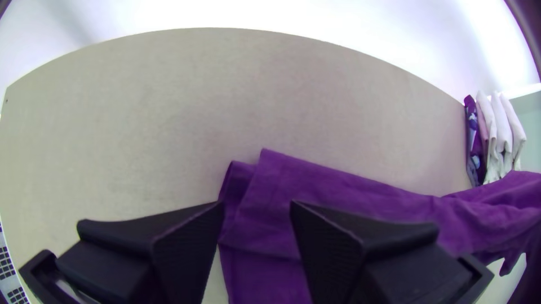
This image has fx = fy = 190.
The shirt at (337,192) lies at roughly 15 centimetres from the camera.
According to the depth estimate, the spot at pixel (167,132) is 13 centimetres from the camera.
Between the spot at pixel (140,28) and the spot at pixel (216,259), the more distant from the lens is the spot at pixel (140,28).
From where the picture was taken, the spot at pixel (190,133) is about 13 centimetres away.
